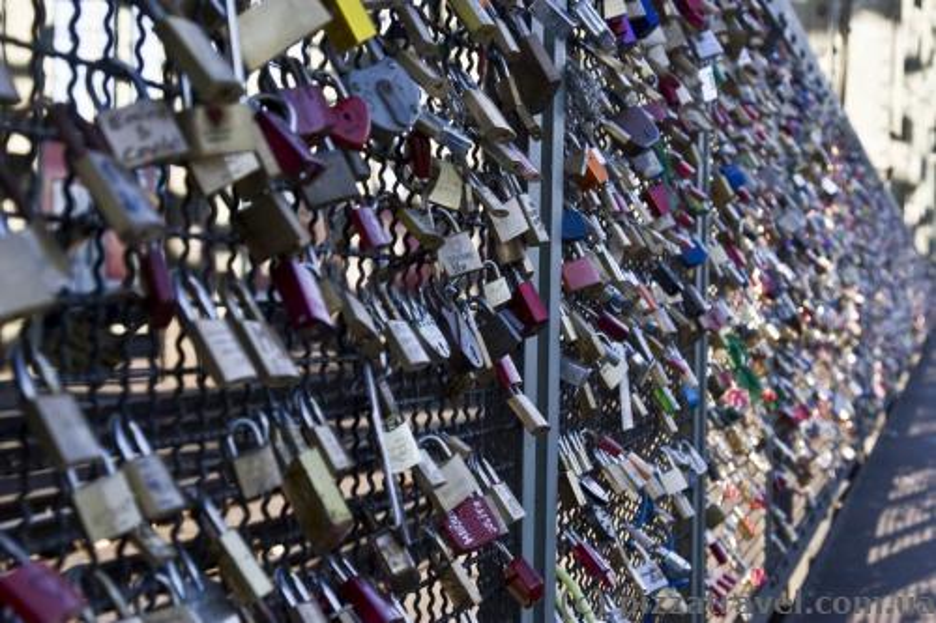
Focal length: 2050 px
longest dimension the padlock at pixel [107, 182]
Approximately 68 mm.
Depth of the red padlock at pixel [158, 285] from the viewer?
Looks like 914 mm.
Which would the camera see as farther away: the padlock at pixel [107, 182] or the small lock at pixel [253, 459]?
My answer is the small lock.
